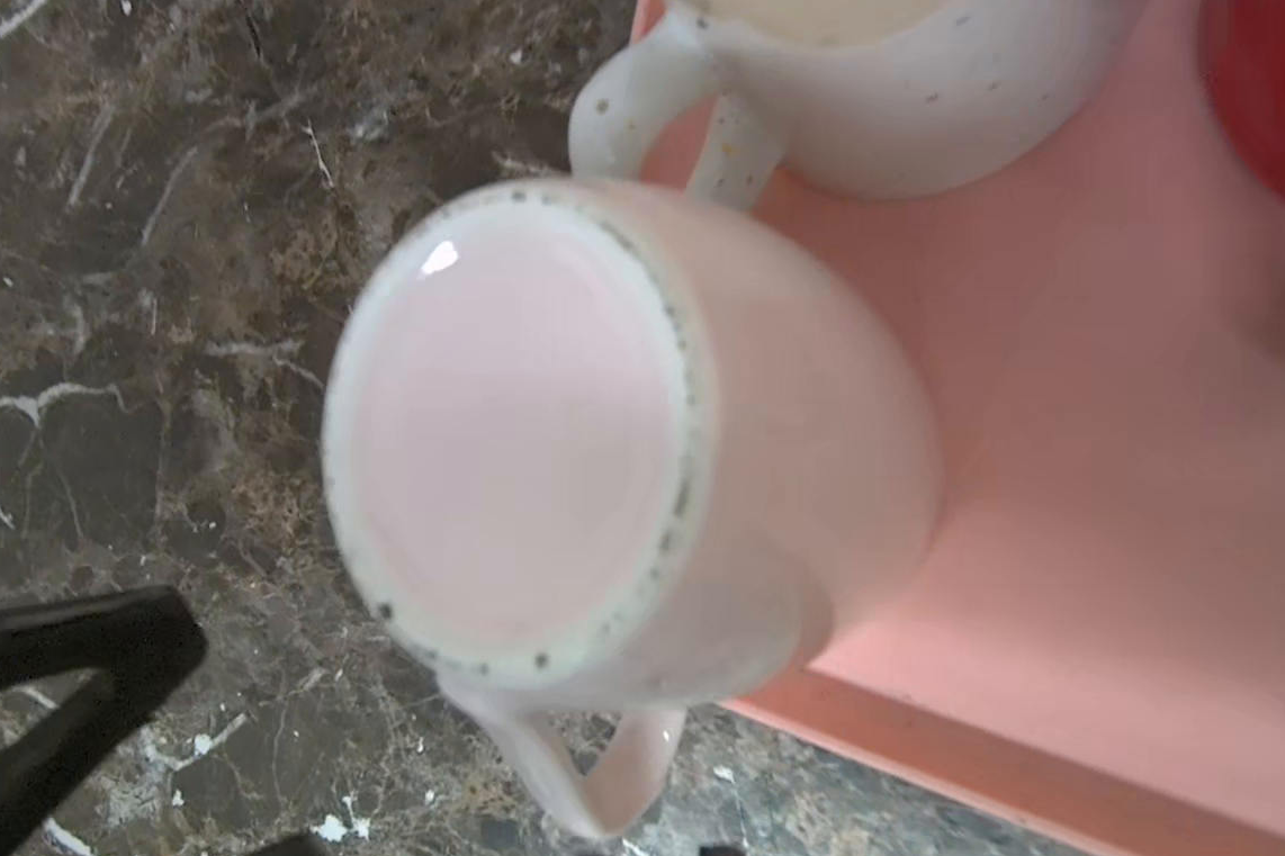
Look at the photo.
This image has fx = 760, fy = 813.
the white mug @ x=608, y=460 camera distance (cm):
8
